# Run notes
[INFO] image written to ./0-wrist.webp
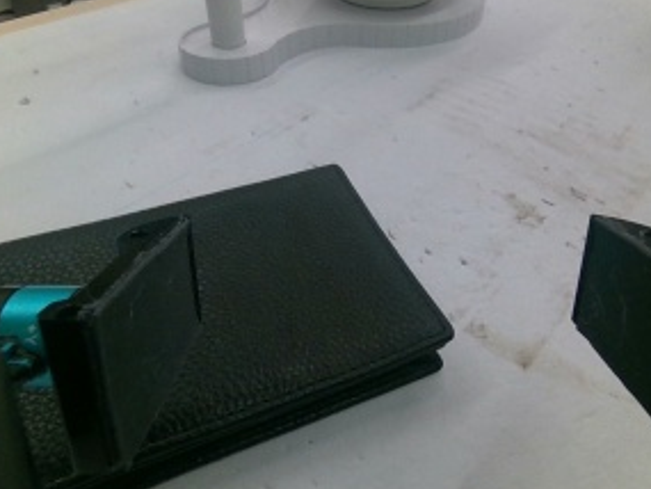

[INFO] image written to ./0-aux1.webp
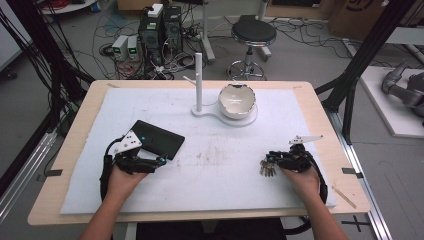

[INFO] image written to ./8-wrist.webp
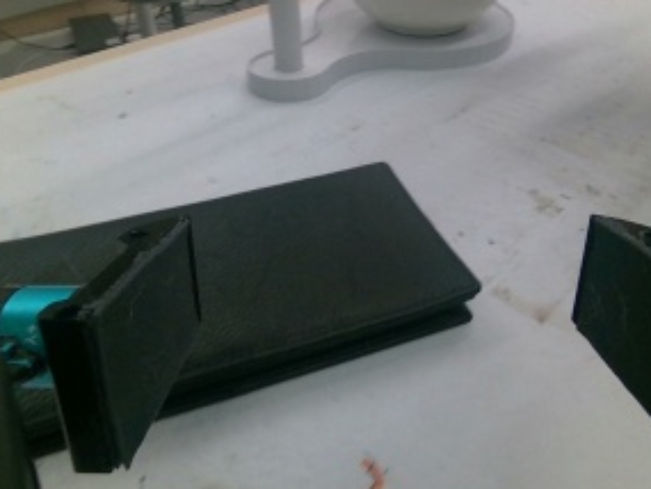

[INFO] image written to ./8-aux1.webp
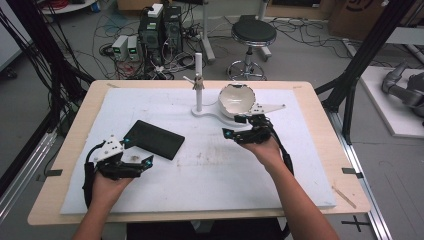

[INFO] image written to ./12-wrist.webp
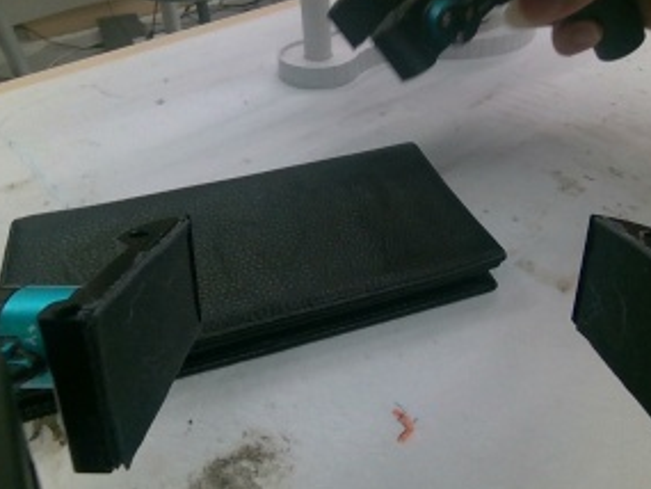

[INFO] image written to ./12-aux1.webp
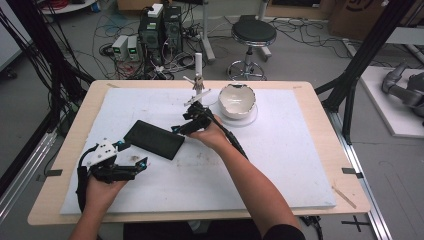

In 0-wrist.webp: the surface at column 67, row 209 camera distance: 21.0 cm
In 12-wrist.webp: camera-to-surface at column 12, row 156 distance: 29.6 cm
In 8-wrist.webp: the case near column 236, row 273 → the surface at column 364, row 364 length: 5.9 cm
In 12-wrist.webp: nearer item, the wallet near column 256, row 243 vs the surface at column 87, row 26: The wallet near column 256, row 243
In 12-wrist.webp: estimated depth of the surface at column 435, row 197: 22.2 cm
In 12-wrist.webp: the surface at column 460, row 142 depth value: 28.7 cm
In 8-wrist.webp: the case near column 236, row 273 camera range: 19.2 cm
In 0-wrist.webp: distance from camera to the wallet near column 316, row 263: 16.8 cm
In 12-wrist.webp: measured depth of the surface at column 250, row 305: 18.0 cm
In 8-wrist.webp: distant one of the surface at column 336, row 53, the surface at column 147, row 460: The surface at column 336, row 53
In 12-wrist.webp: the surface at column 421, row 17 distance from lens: 19.0 cm
